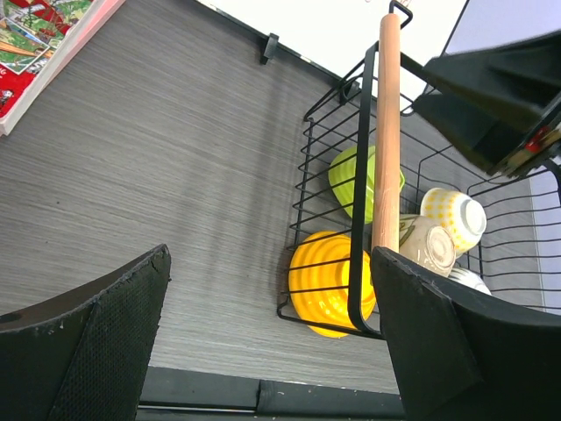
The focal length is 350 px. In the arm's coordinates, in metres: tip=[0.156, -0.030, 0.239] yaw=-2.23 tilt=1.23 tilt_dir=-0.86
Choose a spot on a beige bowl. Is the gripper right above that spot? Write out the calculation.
Beige bowl: pixel (425, 243)
Going straight down, the gripper lands at: (158, 291)
Offset right in the image ~ 0.302 m
Offset up in the image ~ 0.063 m
Image right, in the arm's axes = (cos(yaw), sin(yaw)) = (cos(-2.23), sin(-2.23)) = (-0.612, -0.790)
Image up, in the arm's axes = (-sin(yaw), cos(yaw)) = (0.790, -0.612)
Move = offset right * image right + offset up * image up = 0.302 * (-0.612, -0.790) + 0.063 * (0.790, -0.612) = (-0.135, -0.277) m
Target = tip + move = (0.156, -0.030) + (-0.135, -0.277) = (0.021, -0.307) m
Distance to move = sqrt((-0.135)**2 + (-0.277)**2) = 0.308 m
Lined up (within 0.02 m)? 0.308 >= 0.02, so no
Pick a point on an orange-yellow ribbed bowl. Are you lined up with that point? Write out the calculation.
Orange-yellow ribbed bowl: pixel (318, 306)
Going straight down, the gripper lands at: (158, 291)
Offset right in the image ~ 0.151 m
Offset up in the image ~ -0.015 m
Image right, in the arm's axes = (cos(yaw), sin(yaw)) = (cos(-2.23), sin(-2.23)) = (-0.612, -0.790)
Image up, in the arm's axes = (-sin(yaw), cos(yaw)) = (0.790, -0.612)
Move = offset right * image right + offset up * image up = 0.151 * (-0.612, -0.790) + (-0.015) * (0.790, -0.612) = (-0.104, -0.110) m
Target = tip + move = (0.156, -0.030) + (-0.104, -0.110) = (0.052, -0.140) m
Distance to move = sqrt((-0.104)**2 + (-0.110)**2) = 0.151 m
Lined up (within 0.02 m)? 0.151 >= 0.02, so no
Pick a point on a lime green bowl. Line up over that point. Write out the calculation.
Lime green bowl: pixel (342, 173)
Going straight down, the gripper lands at: (158, 291)
Offset right in the image ~ 0.205 m
Offset up in the image ~ 0.153 m
Image right, in the arm's axes = (cos(yaw), sin(yaw)) = (cos(-2.23), sin(-2.23)) = (-0.612, -0.790)
Image up, in the arm's axes = (-sin(yaw), cos(yaw)) = (0.790, -0.612)
Move = offset right * image right + offset up * image up = 0.205 * (-0.612, -0.790) + 0.153 * (0.790, -0.612) = (-0.005, -0.256) m
Target = tip + move = (0.156, -0.030) + (-0.005, -0.256) = (0.151, -0.286) m
Distance to move = sqrt((-0.005)**2 + (-0.256)**2) = 0.256 m
Already lined up (within 0.02 m)? 0.256 >= 0.02, so no
